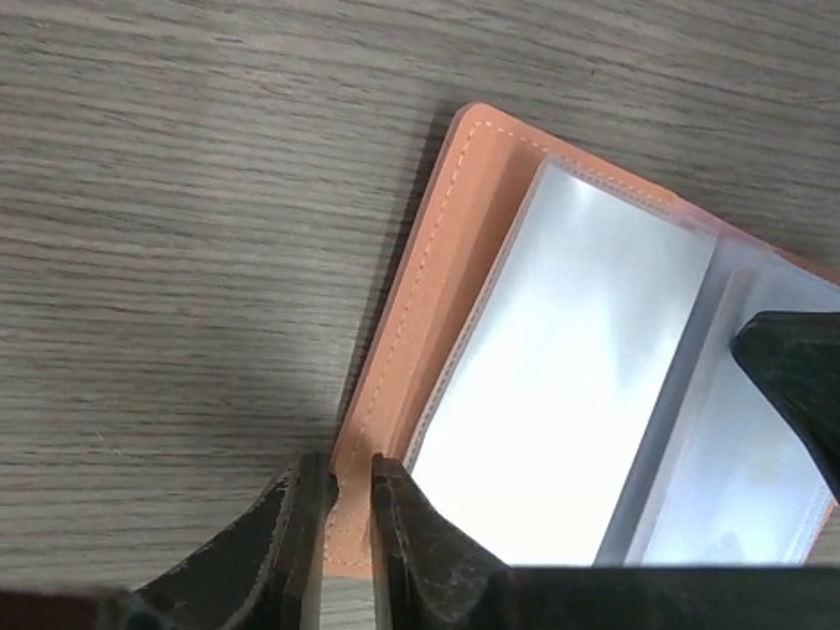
**Question:** Checking alignment with the pale grey-white credit card @ x=557, y=367: does the arm go left or right?
**Answer:** Right!

**Question:** Along the viewing direction, how far away is the pale grey-white credit card @ x=557, y=367 (millimetres)?
**Answer:** Its depth is about 161 mm.

